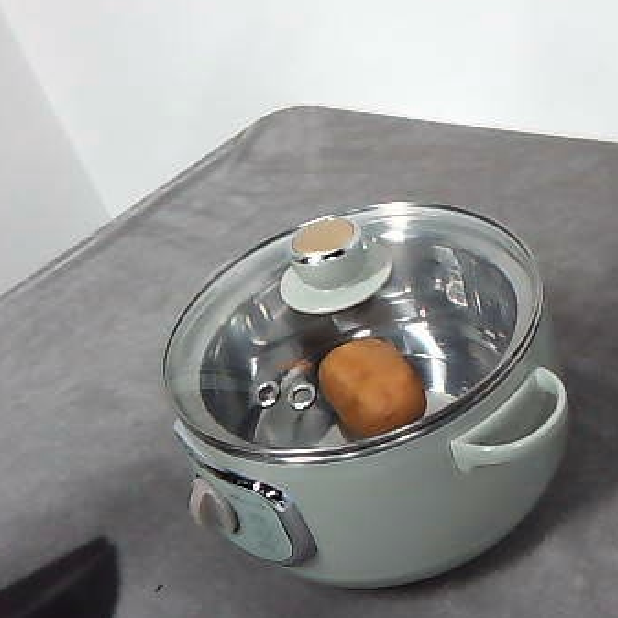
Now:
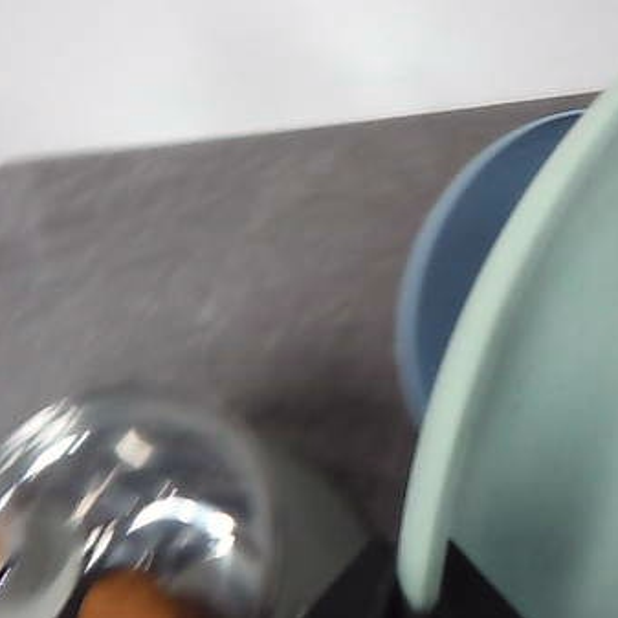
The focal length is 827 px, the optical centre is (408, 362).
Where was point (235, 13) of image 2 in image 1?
[564, 23]
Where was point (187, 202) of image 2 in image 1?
[453, 163]
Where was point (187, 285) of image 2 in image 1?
hidden
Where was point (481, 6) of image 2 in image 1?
out of view
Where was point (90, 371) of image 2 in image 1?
hidden
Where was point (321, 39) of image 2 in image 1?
out of view
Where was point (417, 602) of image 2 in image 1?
on the gripper
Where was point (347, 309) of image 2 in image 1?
[577, 259]
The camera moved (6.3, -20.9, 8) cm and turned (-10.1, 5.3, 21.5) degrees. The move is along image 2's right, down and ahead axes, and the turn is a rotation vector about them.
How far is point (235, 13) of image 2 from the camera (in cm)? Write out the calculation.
Same point in image 1: (564, 23)
Lens distortion: small
With the camera's turn undone = (564, 23) rotated by (10.1, -5.3, -21.5) degrees = (323, -180)
Parallax in y = -180 - 13 = -193 px
Pixels from centre = -180 - 362 = -542 px
Depth = (focal length · move down - pixels from centre · move ahead) / parallax = (827 · (-20.9) - (-542) · 8) / (-193) = (-17284.3 - (-4336)) / (-193) = -12948.3 / (-193) = 67.1 cm
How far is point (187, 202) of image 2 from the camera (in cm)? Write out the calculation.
Same point in image 1: (453, 163)
Lens distortion: small
With the camera's turn undone = (453, 163) rotated by (10.1, -5.3, -21.5) degrees = (269, 14)
Parallax in y = 14 - 202 = -188 px
Pixels from centre = 14 - 362 = -348 px
Depth = (focal length · move down - pixels from centre · move ahead) / parallax = (827 · (-20.9) - (-348) · 8) / (-188) = (-17284.3 - (-2784)) / (-188) = -14500.3 / (-188) = 77.1 cm
